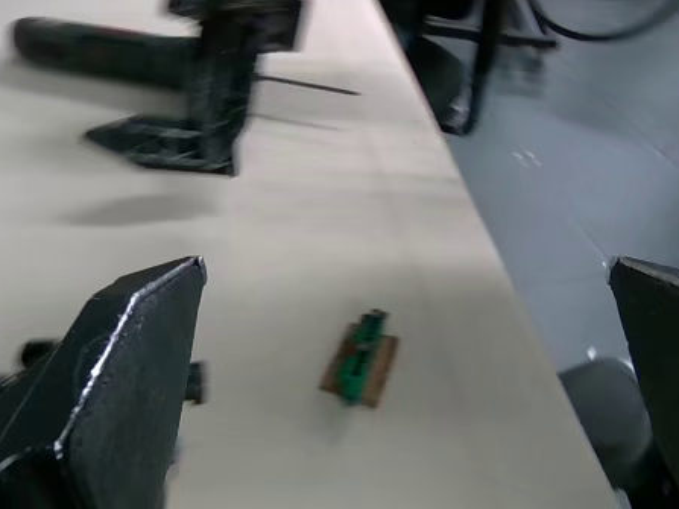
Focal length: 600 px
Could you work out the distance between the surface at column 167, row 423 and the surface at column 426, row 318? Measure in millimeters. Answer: Around 231mm.
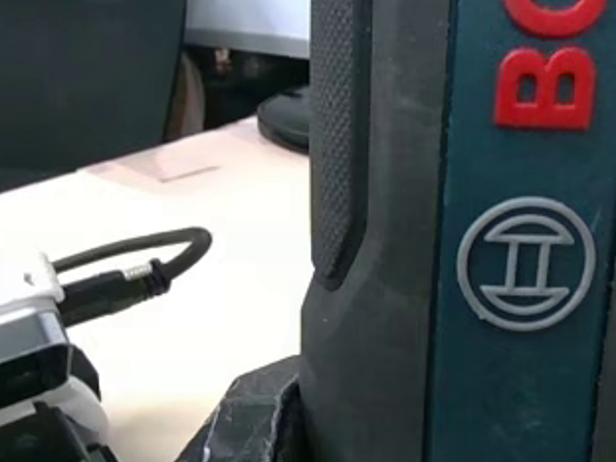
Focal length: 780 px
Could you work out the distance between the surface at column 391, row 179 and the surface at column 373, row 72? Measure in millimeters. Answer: Around 9mm.
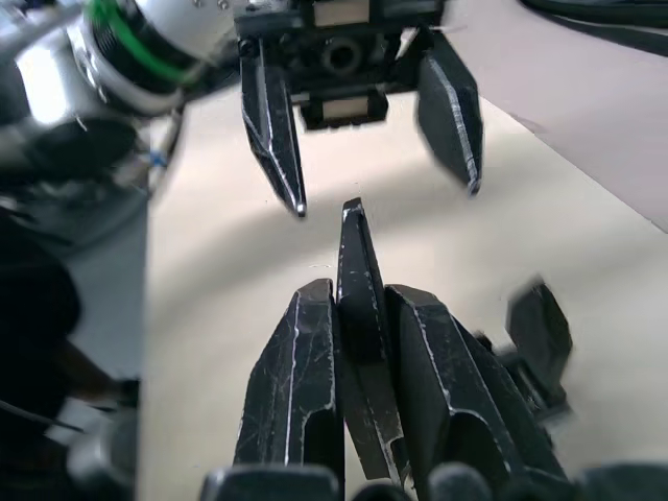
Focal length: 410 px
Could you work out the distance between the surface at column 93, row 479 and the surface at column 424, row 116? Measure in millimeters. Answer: Around 445mm.
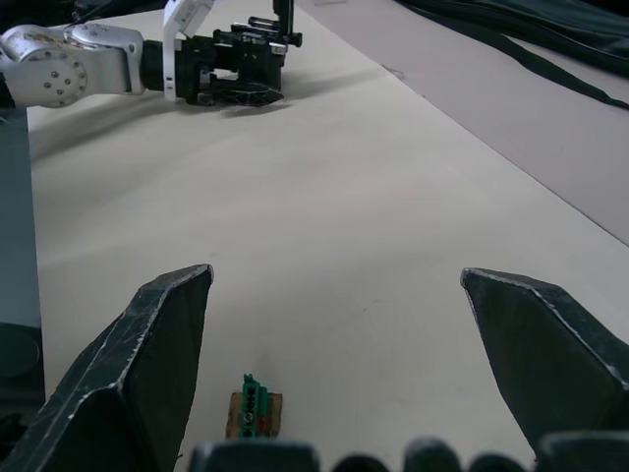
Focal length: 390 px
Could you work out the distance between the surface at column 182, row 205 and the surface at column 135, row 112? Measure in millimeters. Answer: Around 161mm.
